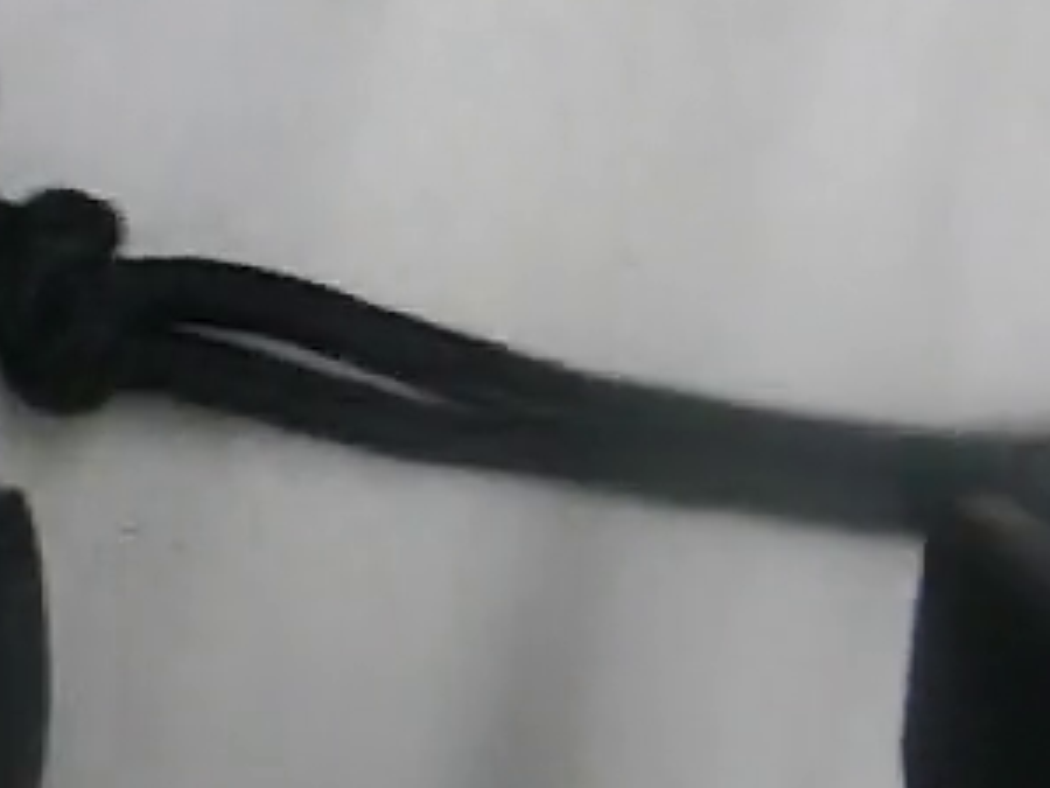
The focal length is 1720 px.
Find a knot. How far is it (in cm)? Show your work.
Pixel: (68, 337)
Edges: (55, 190), (71, 410)
Apparent size = √((71 − 55)² + (410 − 190)²) = 221 px
True size ≈ 2.3 cm
Distance from the camera = focal length × true size / apparent size = 1720 × 2.3 / 221 = 17.9 cm
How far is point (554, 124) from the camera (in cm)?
20.3
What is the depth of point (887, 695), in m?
0.217
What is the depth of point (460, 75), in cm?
20.0
